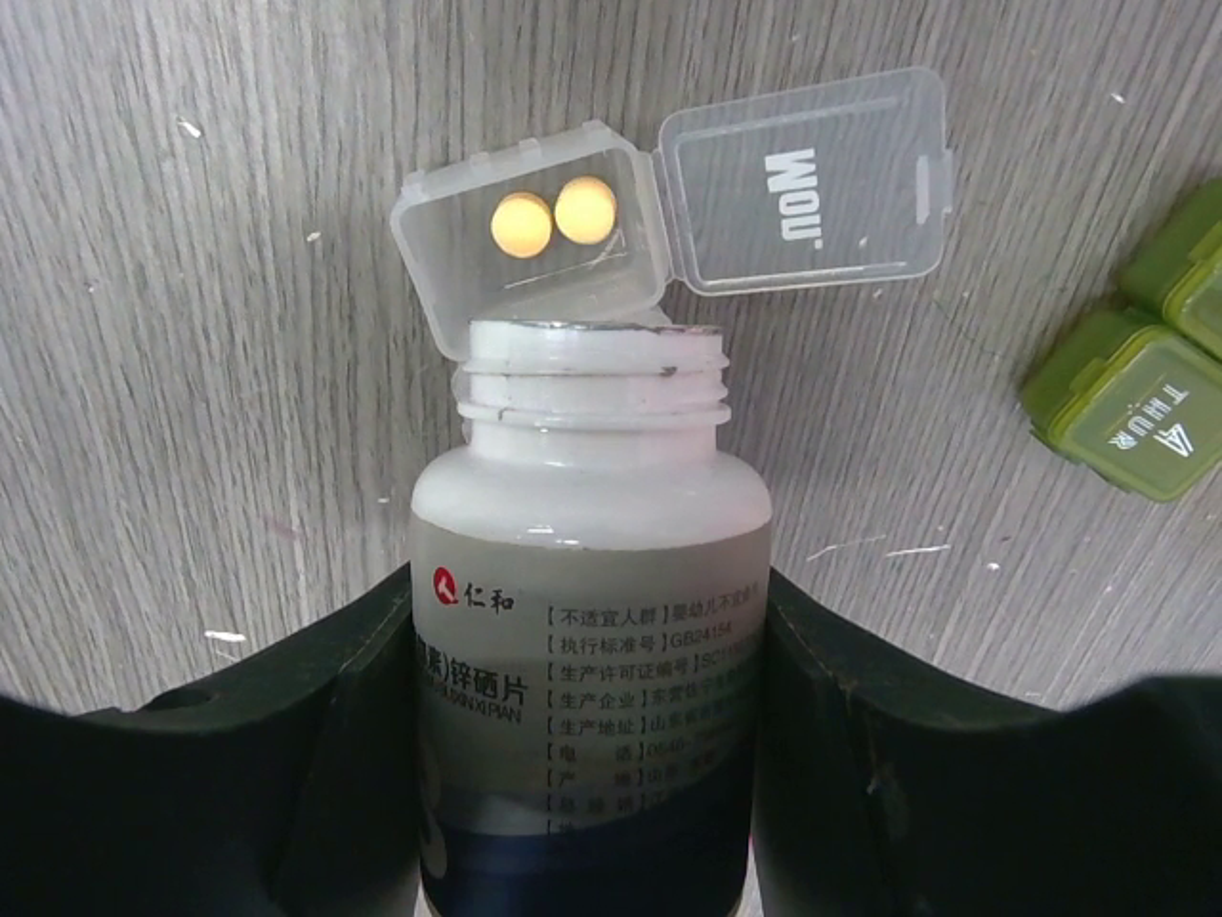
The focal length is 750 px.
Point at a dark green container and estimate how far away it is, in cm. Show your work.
Location: (1127, 400)
Endpoints: (1092, 467), (1181, 338)
Size in the image = √((1181 − 1092)² + (467 − 338)²) = 157 px
True size ≈ 2.8 cm
Distance = focal length × true size ÷ size in the image = 750 × 2.8 ÷ 157 = 13.4 cm
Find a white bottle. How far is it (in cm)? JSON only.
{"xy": [592, 539], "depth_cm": 8.6}
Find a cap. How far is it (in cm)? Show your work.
Location: (816, 186)
Endpoints: (408, 262), (949, 163)
Size in the image = √((949 − 408)² + (262 − 163)²) = 550 px
True size ≈ 7.7 cm
Distance = focal length × true size ÷ size in the image = 750 × 7.7 ÷ 550 = 10.5 cm
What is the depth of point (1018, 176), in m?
0.142
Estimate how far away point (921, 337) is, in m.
0.157
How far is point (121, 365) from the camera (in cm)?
13.7
